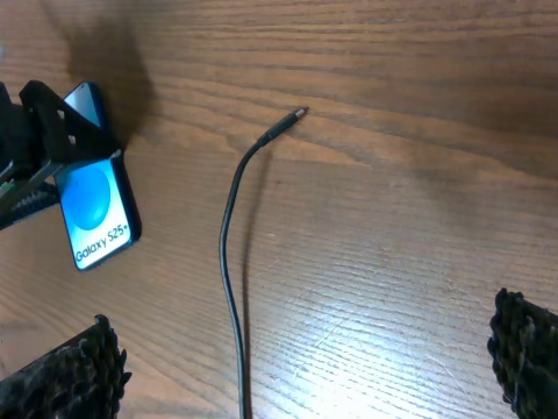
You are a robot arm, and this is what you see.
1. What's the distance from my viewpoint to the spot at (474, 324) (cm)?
I'd estimate 19.6 cm.
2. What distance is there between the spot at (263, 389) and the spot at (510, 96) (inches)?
Looks like 9.1 in.
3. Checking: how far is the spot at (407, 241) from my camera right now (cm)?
About 21.5 cm.
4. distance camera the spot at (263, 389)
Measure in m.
It's 0.249 m away.
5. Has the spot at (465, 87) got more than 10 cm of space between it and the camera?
yes
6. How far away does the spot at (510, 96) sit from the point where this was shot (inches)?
Close to 7.7 in.
